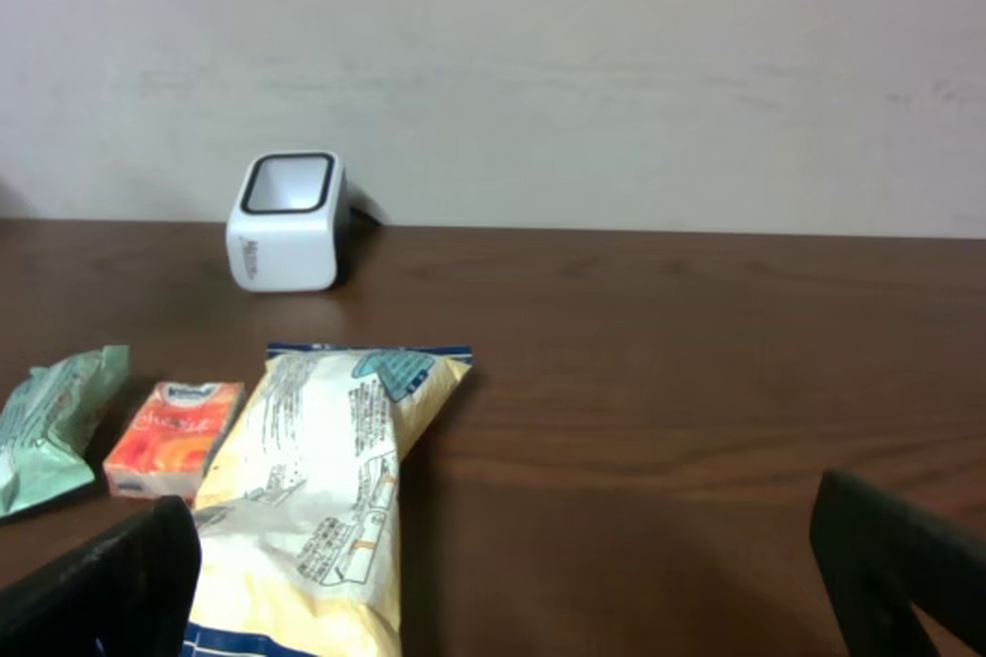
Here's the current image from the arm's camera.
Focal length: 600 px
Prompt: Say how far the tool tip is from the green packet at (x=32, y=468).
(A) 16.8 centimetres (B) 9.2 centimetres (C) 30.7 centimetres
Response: C

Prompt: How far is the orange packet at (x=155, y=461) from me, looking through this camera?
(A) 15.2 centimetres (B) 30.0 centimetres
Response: B

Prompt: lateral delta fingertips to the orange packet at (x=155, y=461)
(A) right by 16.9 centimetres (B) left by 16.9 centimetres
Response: B

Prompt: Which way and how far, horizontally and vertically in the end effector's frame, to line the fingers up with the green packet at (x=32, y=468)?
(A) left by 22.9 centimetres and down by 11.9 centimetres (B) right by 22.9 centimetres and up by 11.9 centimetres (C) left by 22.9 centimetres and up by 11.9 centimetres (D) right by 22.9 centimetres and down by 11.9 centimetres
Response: A

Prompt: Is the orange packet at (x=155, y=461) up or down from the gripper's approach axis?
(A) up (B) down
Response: B

